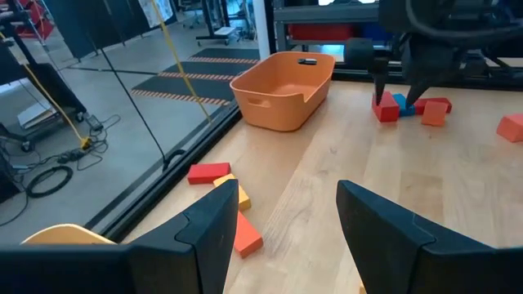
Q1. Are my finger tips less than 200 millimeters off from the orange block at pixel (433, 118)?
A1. No.

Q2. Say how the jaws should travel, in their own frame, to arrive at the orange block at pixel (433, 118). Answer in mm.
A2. 265 millimeters right / 44 millimeters down / 323 millimeters forward.

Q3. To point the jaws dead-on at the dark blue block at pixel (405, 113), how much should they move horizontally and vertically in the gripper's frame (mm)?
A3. 238 millimeters right / 42 millimeters down.

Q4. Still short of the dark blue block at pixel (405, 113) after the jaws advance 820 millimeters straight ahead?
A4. No.

